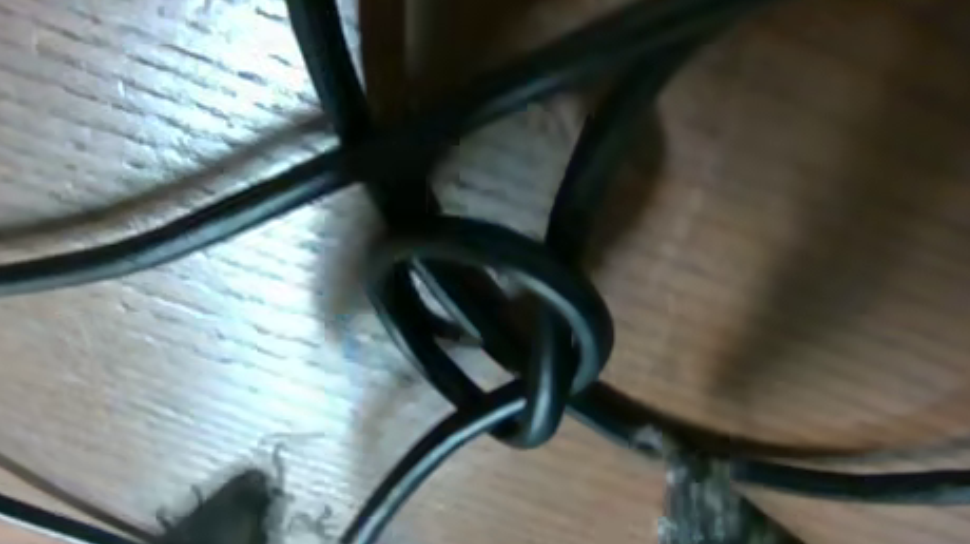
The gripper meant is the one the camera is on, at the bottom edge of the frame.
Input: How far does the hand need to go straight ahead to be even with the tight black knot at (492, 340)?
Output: 1.3 cm
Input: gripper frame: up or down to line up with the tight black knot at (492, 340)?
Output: up
